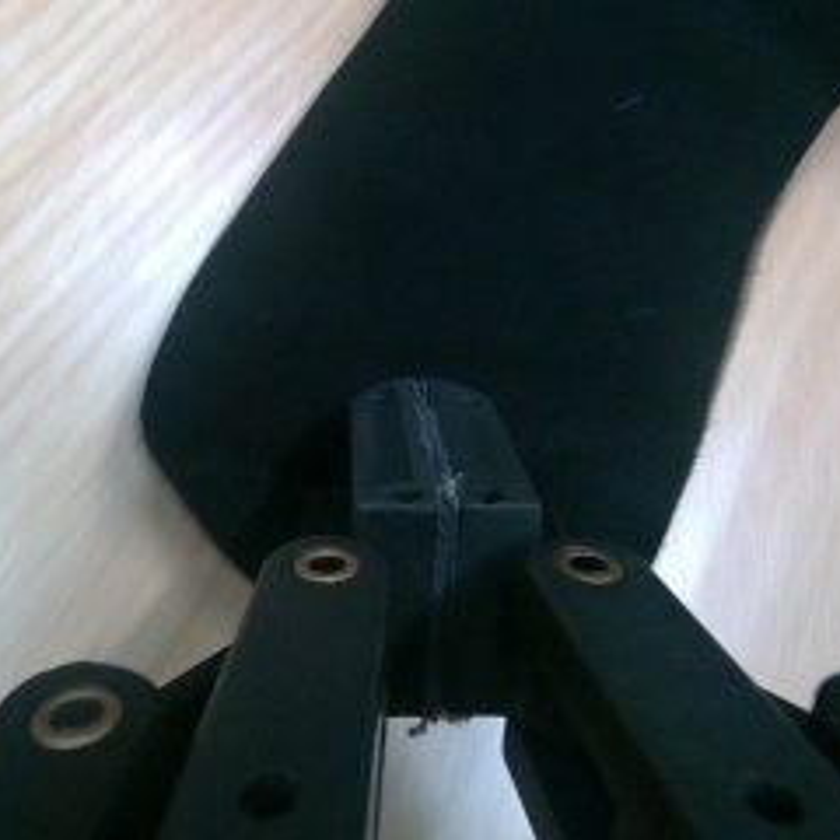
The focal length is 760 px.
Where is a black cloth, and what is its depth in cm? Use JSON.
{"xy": [488, 236], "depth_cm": 11.8}
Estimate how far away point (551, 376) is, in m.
0.106
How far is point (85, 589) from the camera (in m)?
0.100
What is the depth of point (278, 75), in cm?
14.1
